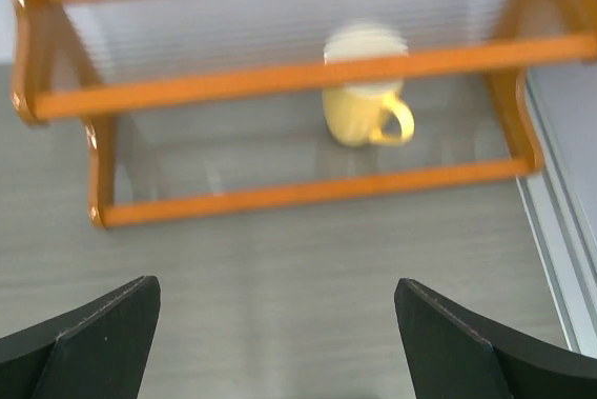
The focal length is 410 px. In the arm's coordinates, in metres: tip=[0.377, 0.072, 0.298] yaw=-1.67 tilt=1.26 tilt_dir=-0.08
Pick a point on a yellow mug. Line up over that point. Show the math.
Yellow mug: pixel (364, 103)
Spot straight below the gripper: (291, 359)
Offset right in the picture ~ 0.072 m
Offset up in the picture ~ 0.224 m
Picture right, in the arm's axes = (cos(yaw), sin(yaw)) = (cos(-1.67), sin(-1.67)) = (-0.099, -0.995)
Picture up, in the arm's axes = (-sin(yaw), cos(yaw)) = (0.995, -0.099)
Move = offset right * picture right + offset up * picture up = 0.072 * (-0.099, -0.995) + 0.224 * (0.995, -0.099) = (0.216, -0.094) m
Goal = tip + move = (0.377, 0.072) + (0.216, -0.094) = (0.593, -0.022) m
Distance to move = sqrt(0.216**2 + (-0.094)**2) = 0.236 m
Lined up before moving (within 0.02 m)? 0.236 >= 0.02, so no
